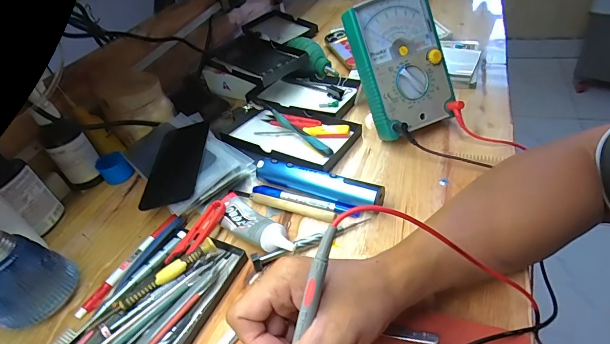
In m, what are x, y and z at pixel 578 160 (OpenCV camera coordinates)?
(0.237, -0.010, 0.308)

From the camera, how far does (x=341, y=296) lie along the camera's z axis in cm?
22.8

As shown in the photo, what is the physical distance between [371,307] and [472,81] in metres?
0.429

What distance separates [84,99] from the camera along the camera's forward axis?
52.0 cm

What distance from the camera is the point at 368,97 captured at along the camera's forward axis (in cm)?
44.4

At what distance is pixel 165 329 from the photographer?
11.98 inches

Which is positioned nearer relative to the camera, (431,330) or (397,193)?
(431,330)

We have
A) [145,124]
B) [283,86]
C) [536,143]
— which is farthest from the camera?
[536,143]

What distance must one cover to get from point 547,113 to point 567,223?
1597mm

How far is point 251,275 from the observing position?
1.144ft

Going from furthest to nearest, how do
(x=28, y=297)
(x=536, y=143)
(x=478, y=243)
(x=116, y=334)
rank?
(x=536, y=143) → (x=28, y=297) → (x=116, y=334) → (x=478, y=243)

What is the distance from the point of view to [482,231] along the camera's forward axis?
0.279 metres

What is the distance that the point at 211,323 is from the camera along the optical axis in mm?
323

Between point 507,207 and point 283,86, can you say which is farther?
point 283,86

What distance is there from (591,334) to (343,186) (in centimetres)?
102.3

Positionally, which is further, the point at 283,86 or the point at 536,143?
the point at 536,143

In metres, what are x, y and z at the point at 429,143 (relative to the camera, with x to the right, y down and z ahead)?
(0.153, -0.035, 0.437)

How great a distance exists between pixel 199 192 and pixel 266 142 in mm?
156

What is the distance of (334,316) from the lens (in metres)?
0.217

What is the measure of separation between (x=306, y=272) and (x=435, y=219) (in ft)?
0.438

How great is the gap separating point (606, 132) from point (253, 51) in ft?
1.679

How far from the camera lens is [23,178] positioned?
1.360 feet

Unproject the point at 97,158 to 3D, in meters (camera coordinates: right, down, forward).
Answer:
(-0.288, -0.019, 0.493)
